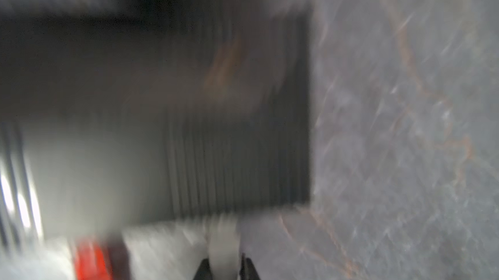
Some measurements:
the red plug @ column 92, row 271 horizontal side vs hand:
Left.
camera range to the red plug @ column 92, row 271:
3 inches.
